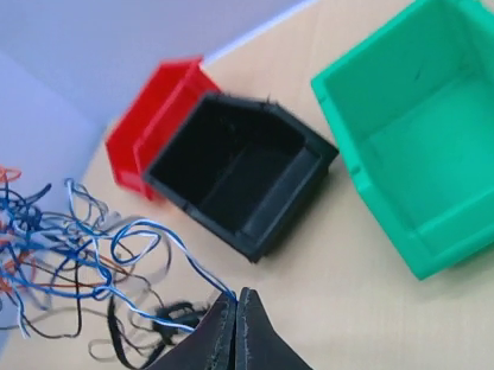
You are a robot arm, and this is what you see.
If the robot picked up the black bin at (242, 167) and set it down at the green bin at (469, 135), would the object move farther from the camera or closer to the camera? -> closer
Determine if the green bin at (469, 135) sits right or left of the black bin at (242, 167) in the picture. -> right
